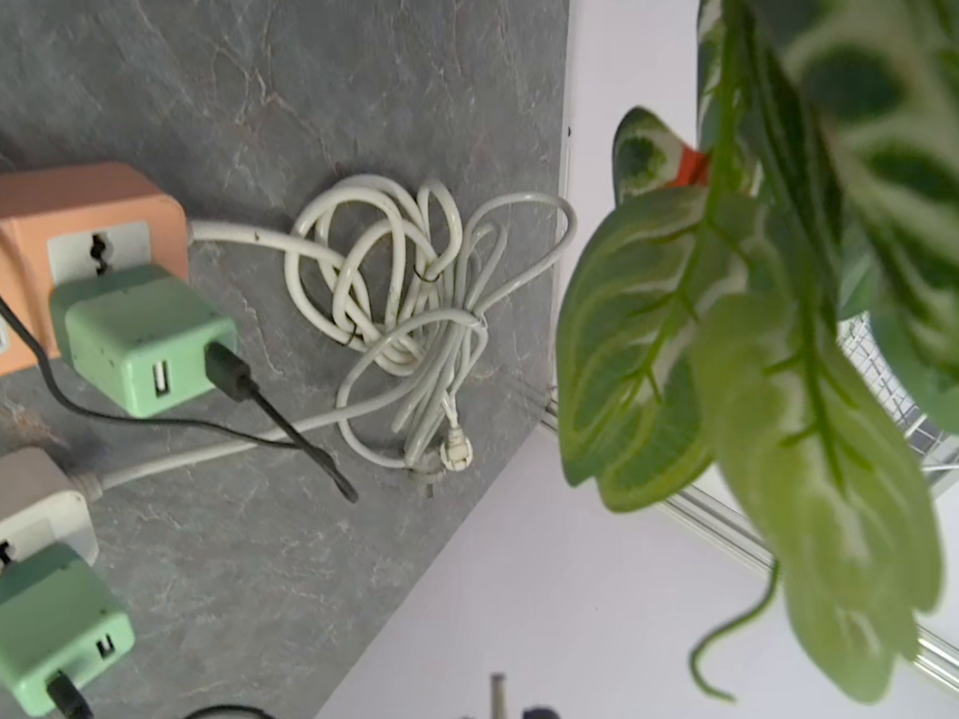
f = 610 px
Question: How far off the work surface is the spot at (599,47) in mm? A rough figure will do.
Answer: 15

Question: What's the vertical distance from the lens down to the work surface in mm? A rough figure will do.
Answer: 234

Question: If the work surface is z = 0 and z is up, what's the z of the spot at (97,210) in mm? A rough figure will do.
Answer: 31

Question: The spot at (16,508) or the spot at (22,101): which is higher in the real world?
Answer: spot at (16,508)

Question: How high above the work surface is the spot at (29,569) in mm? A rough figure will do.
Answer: 37

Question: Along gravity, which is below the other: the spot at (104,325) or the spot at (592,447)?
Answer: spot at (104,325)

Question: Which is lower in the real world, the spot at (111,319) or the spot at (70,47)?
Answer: spot at (70,47)

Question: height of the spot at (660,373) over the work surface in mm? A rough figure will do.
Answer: 217

